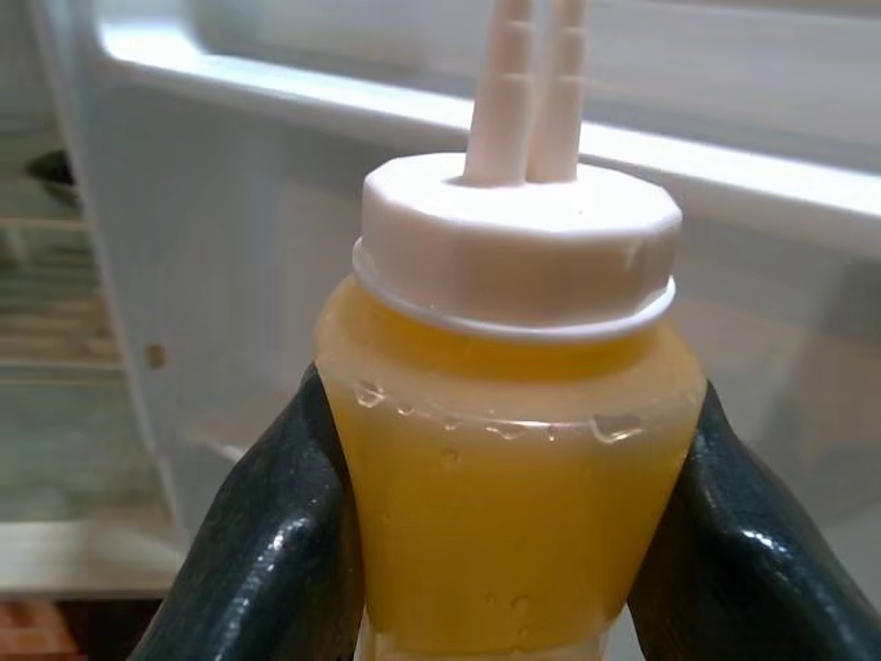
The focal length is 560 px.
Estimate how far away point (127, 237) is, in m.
0.26
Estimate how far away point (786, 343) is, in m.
0.18
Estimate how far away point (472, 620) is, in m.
0.07
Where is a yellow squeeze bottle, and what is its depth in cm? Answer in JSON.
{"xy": [515, 393], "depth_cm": 5.8}
